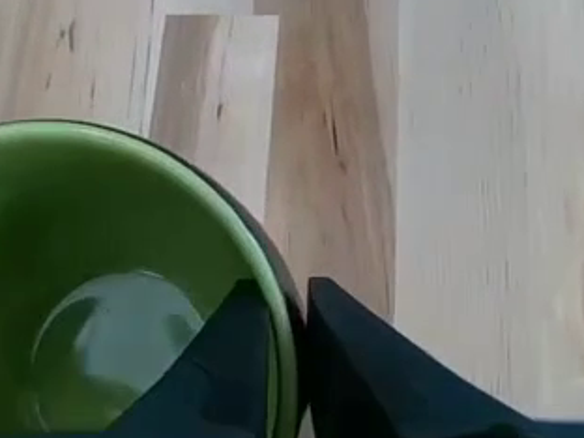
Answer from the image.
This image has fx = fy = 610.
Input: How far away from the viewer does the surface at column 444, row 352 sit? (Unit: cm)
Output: 19.9 cm
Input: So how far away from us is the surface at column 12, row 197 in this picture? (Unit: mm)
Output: 114 mm
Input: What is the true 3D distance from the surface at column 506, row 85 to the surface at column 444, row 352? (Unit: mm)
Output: 98 mm
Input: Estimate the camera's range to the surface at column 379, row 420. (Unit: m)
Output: 0.064 m
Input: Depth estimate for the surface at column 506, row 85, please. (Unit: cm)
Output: 22.3 cm
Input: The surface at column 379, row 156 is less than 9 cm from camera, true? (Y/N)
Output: N
